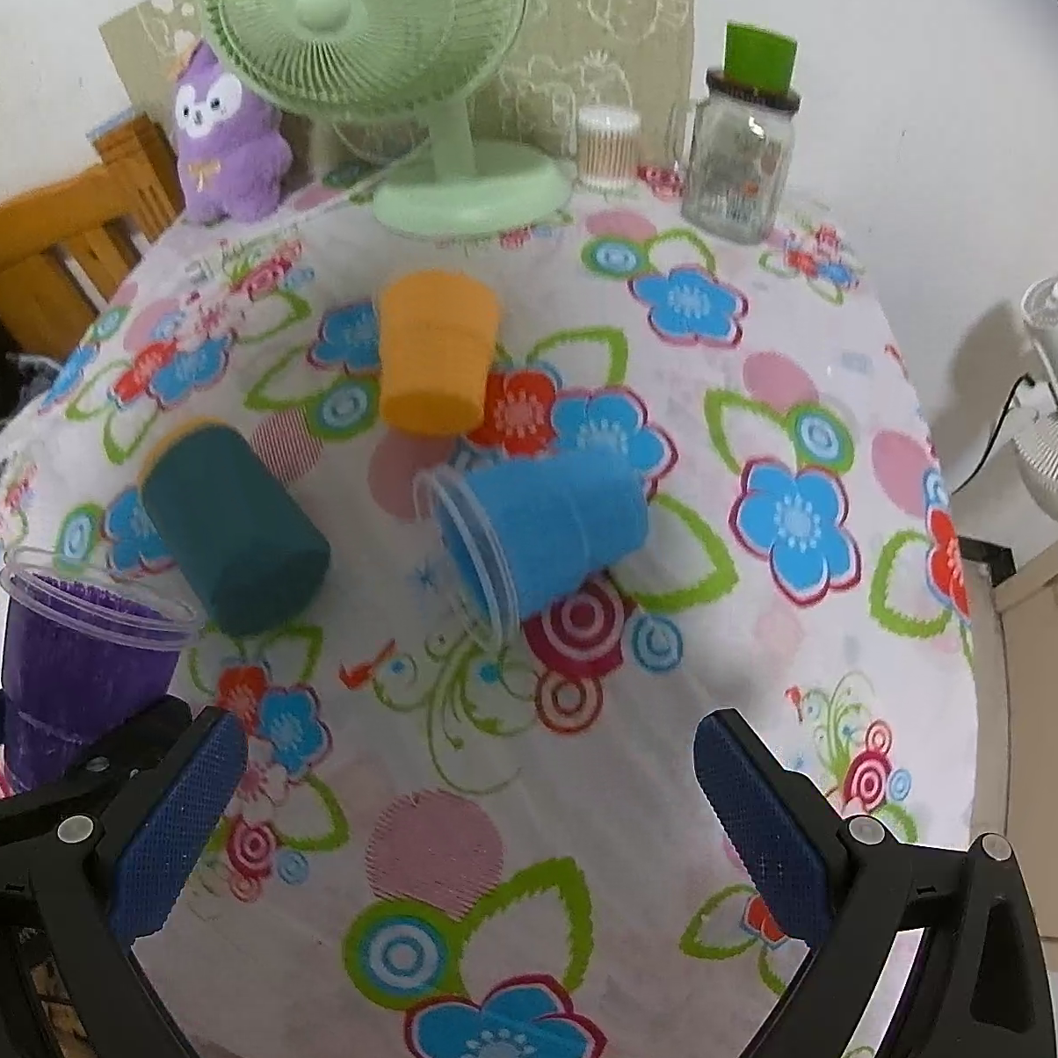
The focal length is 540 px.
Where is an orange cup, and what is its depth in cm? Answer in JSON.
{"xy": [435, 354], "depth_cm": 24.9}
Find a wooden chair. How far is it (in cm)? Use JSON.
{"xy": [61, 240], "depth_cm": 50.6}
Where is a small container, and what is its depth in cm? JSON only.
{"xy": [606, 148], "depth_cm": 35.1}
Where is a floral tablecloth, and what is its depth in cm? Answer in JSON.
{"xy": [782, 380], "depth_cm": 28.6}
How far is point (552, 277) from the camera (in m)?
0.342
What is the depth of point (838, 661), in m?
0.216
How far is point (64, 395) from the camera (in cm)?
36.9
